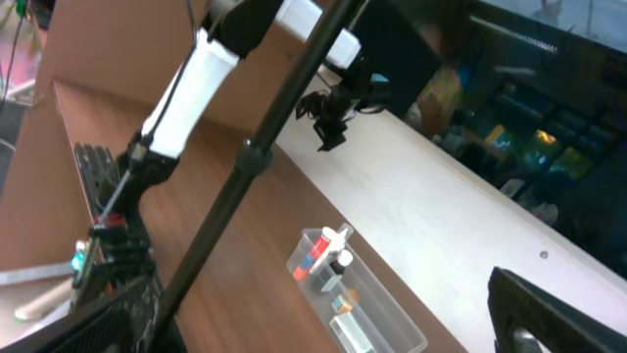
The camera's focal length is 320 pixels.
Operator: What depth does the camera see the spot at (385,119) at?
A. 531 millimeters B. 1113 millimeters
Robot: B
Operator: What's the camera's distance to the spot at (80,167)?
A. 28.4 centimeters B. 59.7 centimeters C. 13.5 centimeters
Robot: B
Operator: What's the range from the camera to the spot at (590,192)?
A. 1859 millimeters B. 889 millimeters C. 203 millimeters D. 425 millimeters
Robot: A
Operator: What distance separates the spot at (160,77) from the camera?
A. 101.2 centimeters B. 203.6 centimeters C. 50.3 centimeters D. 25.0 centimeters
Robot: A
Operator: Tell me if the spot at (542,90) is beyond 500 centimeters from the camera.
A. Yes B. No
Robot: B
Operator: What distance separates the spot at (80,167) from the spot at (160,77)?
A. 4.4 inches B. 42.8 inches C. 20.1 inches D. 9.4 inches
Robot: C
